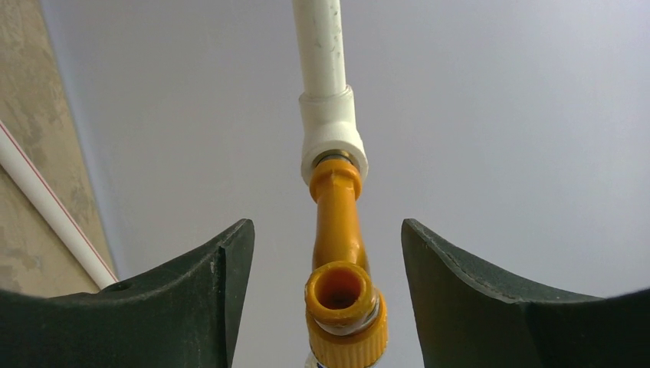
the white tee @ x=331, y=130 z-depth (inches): 7.6
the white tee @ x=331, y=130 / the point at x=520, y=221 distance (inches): 22.4
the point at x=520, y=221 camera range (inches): 24.6
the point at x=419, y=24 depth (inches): 21.5
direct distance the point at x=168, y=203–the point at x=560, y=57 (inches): 28.6
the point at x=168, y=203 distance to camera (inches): 23.1
